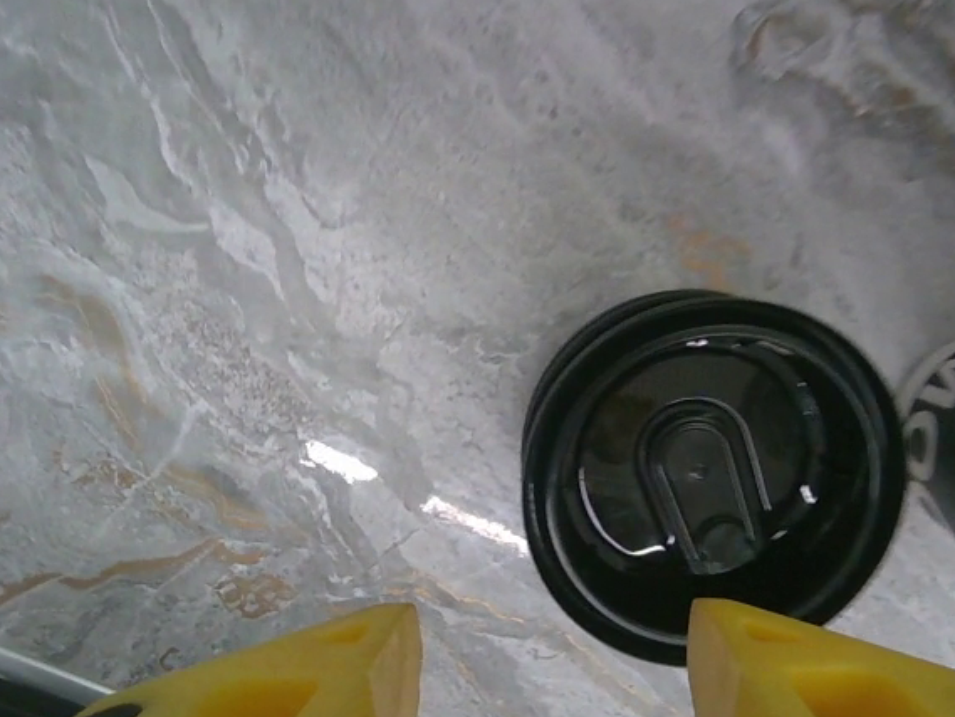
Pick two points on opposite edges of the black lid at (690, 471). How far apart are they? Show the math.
True span ~ 8.8 cm
Edges: (526, 518), (895, 413)
Span in pixels = sqrt((895 - 526)**2 + (518 - 413)**2) = 384 px
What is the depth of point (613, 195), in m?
0.19
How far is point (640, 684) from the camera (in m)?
0.23
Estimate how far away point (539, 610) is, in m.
0.22
